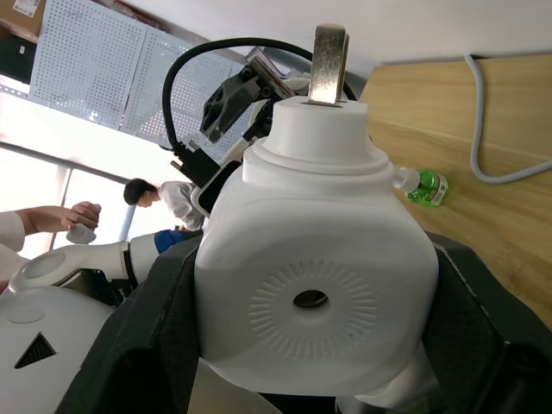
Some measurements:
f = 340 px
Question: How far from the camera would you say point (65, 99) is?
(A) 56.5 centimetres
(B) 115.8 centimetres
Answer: (B)

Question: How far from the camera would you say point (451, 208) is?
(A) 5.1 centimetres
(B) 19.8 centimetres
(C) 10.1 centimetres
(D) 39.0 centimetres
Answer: (D)

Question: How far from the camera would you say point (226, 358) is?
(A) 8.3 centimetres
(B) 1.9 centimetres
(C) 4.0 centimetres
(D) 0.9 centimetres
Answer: (A)

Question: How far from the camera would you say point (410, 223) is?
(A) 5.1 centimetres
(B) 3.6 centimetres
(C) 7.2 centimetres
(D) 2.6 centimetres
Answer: (C)

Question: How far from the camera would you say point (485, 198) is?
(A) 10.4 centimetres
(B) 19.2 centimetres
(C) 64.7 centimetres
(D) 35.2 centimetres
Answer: (D)

